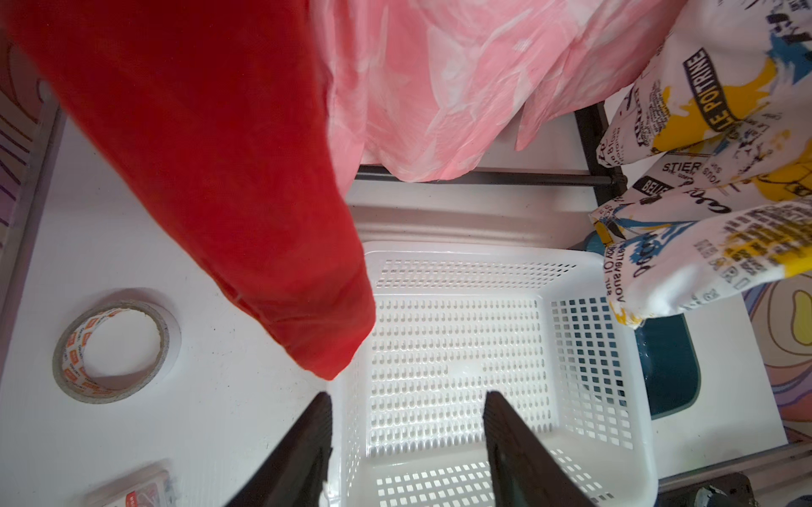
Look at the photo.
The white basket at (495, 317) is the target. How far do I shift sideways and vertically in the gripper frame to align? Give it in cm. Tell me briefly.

Shift 12.6 cm right and 17.9 cm down.

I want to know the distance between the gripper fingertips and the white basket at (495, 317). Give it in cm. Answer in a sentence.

From the end effector fingertips to the white basket at (495, 317) it is 34.1 cm.

